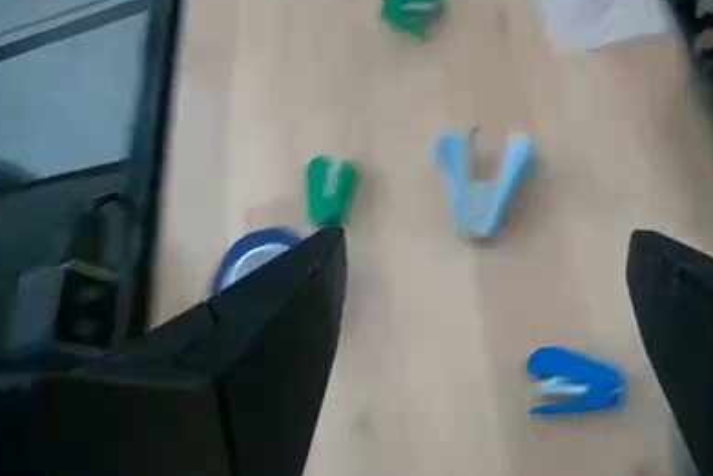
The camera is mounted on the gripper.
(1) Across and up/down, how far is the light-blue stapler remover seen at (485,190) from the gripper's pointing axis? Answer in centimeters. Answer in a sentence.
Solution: To center the light-blue stapler remover seen at (485,190) on the tool axis, the gripper moves 1 cm to the right and 6 cm down.
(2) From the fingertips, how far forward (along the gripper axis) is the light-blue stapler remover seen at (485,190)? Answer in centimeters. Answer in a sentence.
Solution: Along the tool axis, the light-blue stapler remover seen at (485,190) sits beyond the tool tip by 17 cm.
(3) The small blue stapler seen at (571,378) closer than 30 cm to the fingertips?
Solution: yes
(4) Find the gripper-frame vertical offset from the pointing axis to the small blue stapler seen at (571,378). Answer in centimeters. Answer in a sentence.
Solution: For the arm to point straight at the small blue stapler seen at (571,378), its up/down shift in the gripper frame is 11 cm down.
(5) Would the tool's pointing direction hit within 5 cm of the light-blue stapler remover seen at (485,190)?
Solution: no
